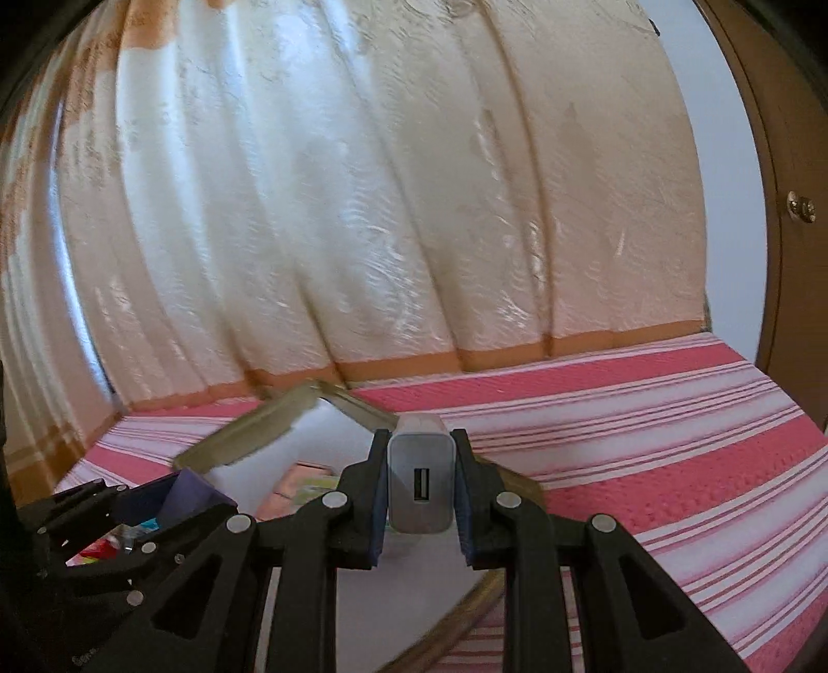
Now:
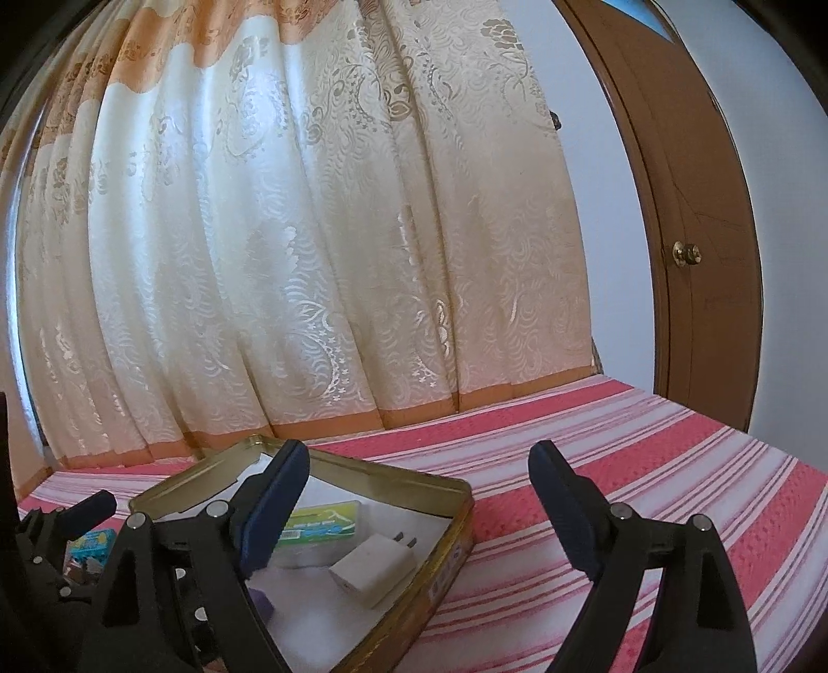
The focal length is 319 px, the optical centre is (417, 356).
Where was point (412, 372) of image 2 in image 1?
[497, 308]
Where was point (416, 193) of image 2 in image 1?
[495, 95]
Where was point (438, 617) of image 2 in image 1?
[468, 641]
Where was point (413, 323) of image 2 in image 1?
[500, 250]
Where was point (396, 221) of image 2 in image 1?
[472, 127]
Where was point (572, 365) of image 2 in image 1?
[683, 316]
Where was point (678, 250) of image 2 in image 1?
[792, 201]
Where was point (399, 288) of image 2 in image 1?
[482, 208]
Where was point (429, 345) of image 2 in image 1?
[519, 277]
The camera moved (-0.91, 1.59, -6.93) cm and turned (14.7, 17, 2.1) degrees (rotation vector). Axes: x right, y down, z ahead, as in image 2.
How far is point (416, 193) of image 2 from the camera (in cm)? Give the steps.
Same point in image 1: (495, 95)
Lens distortion: too large to triangulate
Depth by eye ≈ 36.2 cm
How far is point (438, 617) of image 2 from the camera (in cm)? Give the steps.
Same point in image 1: (468, 641)
Lens distortion: too large to triangulate
Depth by eye ≈ 14.8 cm
